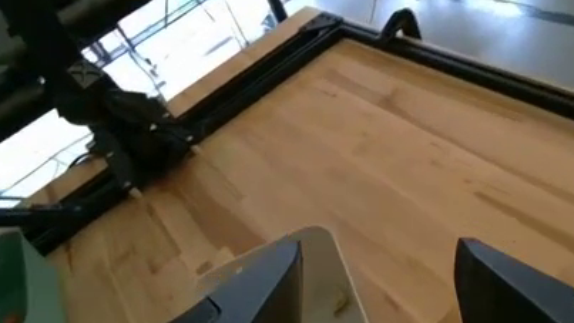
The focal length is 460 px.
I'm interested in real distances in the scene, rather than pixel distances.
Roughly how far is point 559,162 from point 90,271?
0.573 metres

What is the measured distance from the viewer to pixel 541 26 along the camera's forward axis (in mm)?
1971

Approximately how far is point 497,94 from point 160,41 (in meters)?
3.099

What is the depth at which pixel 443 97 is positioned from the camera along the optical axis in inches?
22.68

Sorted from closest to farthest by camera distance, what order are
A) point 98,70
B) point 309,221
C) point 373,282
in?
point 373,282 → point 309,221 → point 98,70

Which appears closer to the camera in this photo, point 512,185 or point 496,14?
point 512,185

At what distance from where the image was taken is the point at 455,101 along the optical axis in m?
0.561

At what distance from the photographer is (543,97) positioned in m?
0.491

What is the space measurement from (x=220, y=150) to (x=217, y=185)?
77 mm

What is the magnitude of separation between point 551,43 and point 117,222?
190.3 cm

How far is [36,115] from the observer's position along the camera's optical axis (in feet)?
3.409

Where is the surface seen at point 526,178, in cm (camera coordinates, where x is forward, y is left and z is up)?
(43.8, -24.0, -1.7)

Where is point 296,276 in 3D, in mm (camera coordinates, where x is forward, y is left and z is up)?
(91, -2, -23)

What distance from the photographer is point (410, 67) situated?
2.131 ft

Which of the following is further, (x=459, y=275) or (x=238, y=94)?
(x=238, y=94)

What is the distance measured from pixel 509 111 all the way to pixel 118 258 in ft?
1.690

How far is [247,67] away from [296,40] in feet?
0.334

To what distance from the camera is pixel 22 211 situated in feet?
2.141

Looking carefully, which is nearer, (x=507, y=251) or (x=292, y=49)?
(x=507, y=251)

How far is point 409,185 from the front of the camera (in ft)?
1.629

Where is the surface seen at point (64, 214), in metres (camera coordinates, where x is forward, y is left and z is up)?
(0.680, 0.308, -0.074)

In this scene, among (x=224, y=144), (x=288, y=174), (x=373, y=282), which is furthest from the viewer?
(x=224, y=144)

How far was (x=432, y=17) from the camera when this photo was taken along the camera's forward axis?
237.4 centimetres
